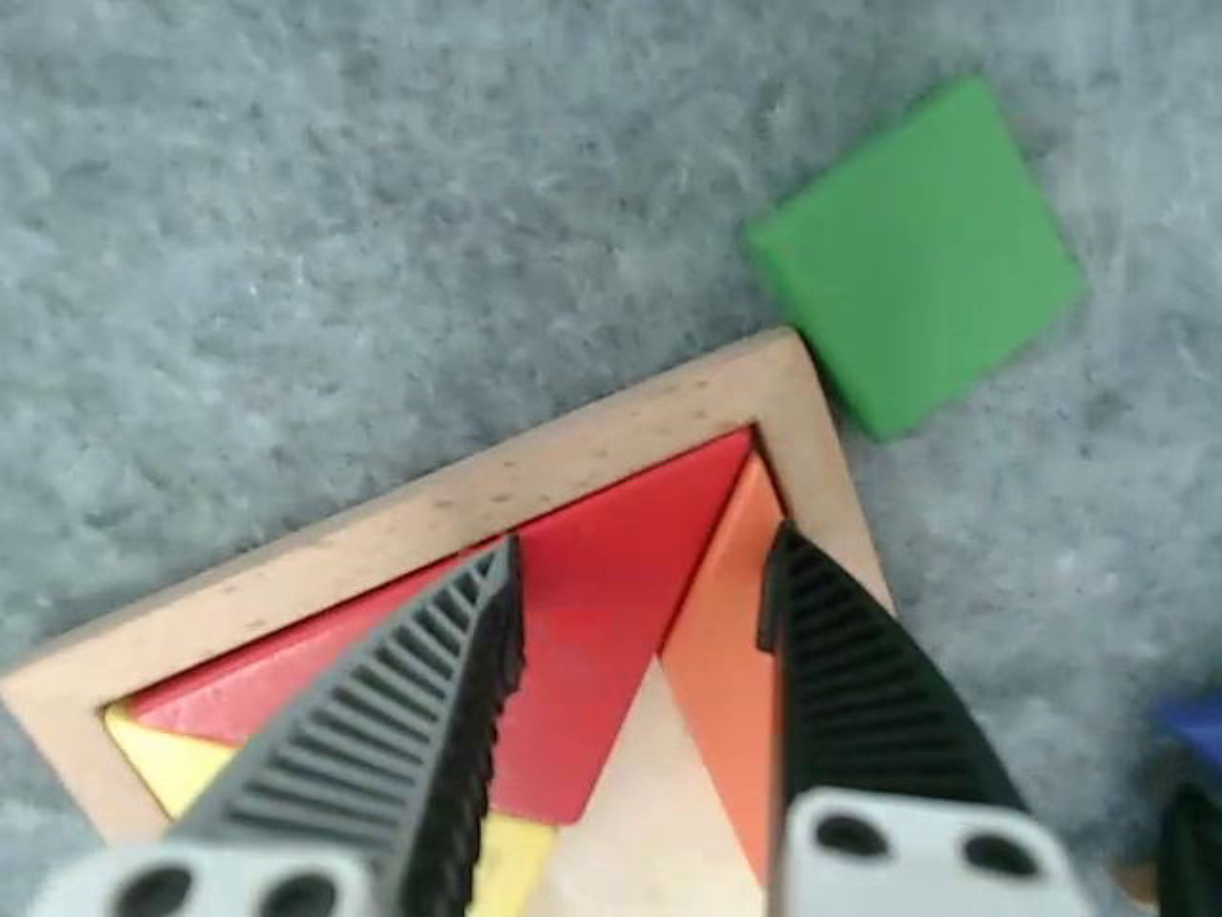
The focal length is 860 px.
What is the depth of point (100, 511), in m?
0.120
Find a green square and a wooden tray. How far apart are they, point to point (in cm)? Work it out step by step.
Green square: pixel (917, 247), depth ~ 11.6 cm
Wooden tray: pixel (573, 447), depth ~ 12.1 cm
Offset in the image plane ~ 5.3 cm
Depth offset = 12.1 - 11.6 = 0.5 cm
Straight-line distance = sqrt(offset in the image plane**2 + depth offset**2) = sqrt(5.3**2 + 0.5**2) = 5.3 cm
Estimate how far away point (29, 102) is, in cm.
10.4
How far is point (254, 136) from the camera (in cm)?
10.8
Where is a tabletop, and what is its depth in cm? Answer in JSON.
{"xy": [287, 232], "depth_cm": 11.2}
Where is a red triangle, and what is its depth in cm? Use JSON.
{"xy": [611, 612], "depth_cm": 12.8}
